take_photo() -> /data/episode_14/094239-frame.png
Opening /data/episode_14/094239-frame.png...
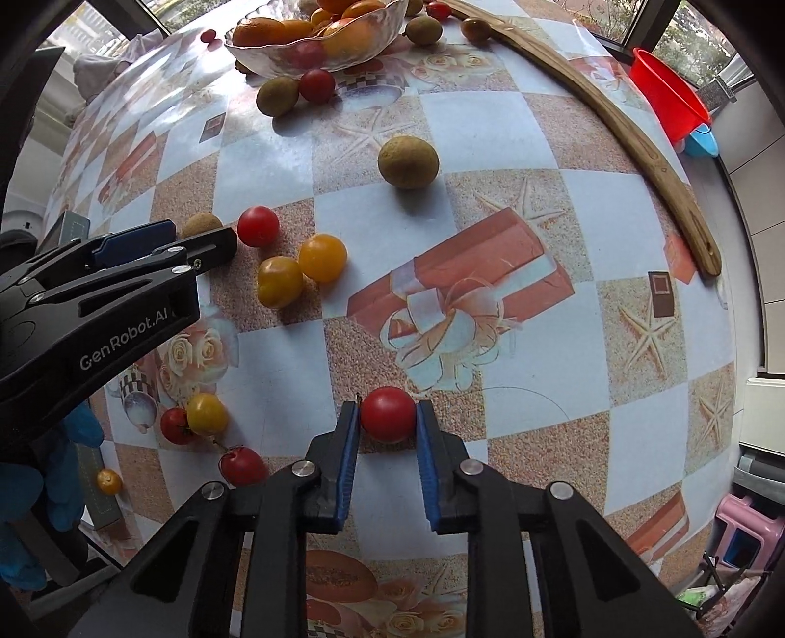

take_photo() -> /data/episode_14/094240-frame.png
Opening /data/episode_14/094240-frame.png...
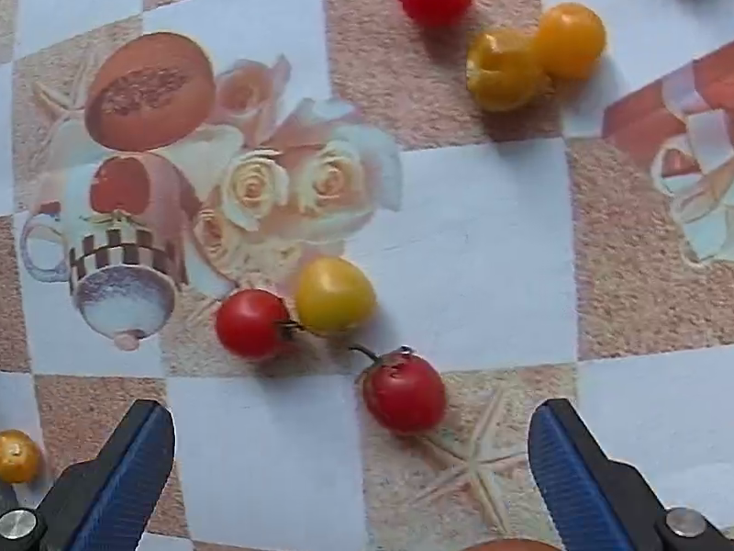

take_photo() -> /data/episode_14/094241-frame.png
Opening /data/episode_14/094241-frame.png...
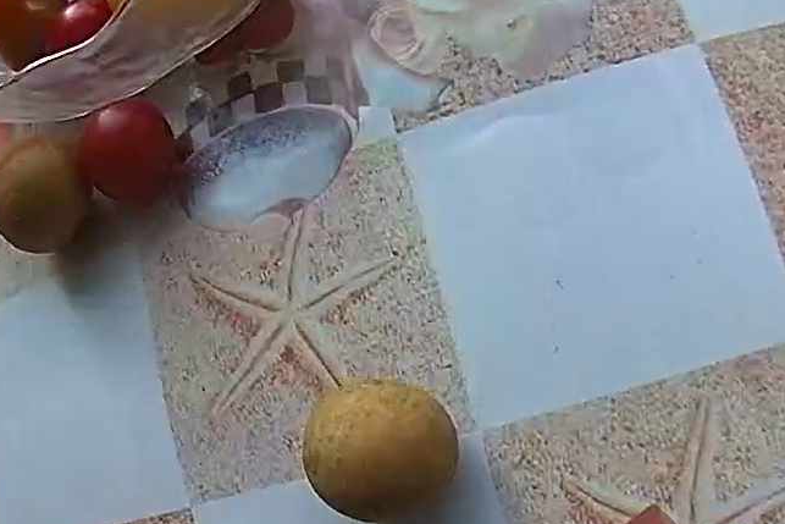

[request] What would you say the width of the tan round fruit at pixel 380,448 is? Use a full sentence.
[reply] The width across the tan round fruit at pixel 380,448 works out to 2.8 cm.
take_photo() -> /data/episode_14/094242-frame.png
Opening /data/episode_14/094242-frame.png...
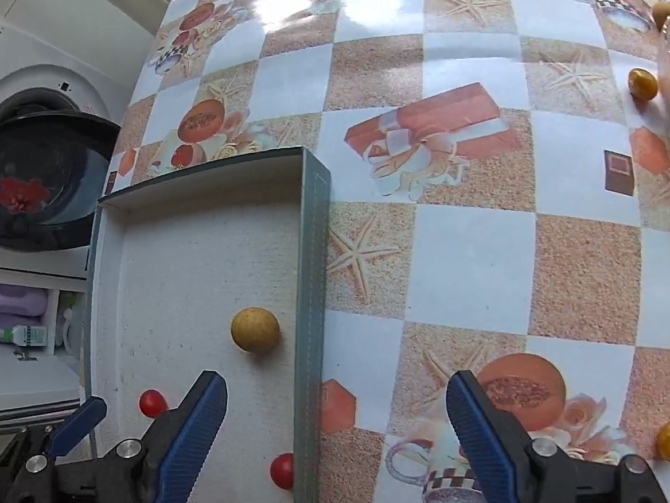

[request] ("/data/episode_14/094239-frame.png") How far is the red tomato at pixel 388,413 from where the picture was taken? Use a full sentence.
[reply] The z-distance from the camera to the red tomato at pixel 388,413 is 11.0 cm.
